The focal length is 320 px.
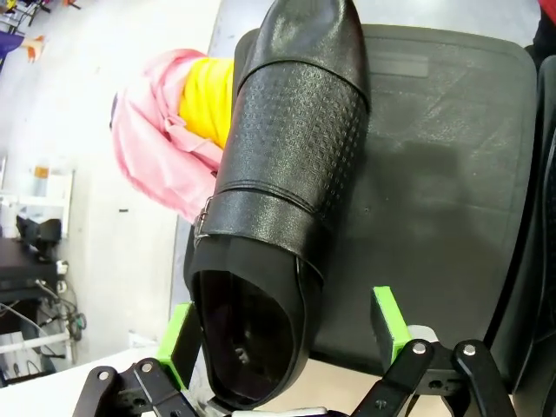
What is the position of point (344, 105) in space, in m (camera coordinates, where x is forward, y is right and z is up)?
(0.163, 0.035, 0.059)

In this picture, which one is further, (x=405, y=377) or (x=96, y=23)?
(x=96, y=23)

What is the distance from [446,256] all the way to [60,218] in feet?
8.106

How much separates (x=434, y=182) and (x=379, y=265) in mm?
68

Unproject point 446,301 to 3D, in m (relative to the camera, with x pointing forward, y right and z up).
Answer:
(0.192, 0.115, -0.060)

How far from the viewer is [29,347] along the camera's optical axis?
1.724m

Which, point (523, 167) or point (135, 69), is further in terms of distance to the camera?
point (135, 69)

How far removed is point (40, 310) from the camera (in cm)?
200.4

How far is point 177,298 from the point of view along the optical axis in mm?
1492

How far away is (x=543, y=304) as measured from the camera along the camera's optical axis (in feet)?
0.455

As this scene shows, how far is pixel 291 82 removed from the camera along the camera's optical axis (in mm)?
158

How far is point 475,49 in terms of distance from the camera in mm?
149

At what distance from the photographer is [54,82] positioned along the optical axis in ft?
7.095

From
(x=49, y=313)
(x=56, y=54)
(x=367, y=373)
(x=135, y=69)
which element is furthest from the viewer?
(x=56, y=54)

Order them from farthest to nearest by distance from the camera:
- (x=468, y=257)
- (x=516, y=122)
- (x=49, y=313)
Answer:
(x=49, y=313)
(x=468, y=257)
(x=516, y=122)

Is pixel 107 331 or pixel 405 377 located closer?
pixel 405 377

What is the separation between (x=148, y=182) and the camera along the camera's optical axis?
674 mm

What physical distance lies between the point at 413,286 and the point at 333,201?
0.311 feet

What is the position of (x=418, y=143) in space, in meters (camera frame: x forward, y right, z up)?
(0.180, 0.085, 0.043)

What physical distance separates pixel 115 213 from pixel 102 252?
285 mm

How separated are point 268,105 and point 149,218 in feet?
5.190

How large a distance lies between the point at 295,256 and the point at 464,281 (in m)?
0.127

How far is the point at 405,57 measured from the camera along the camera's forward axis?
6.64 inches
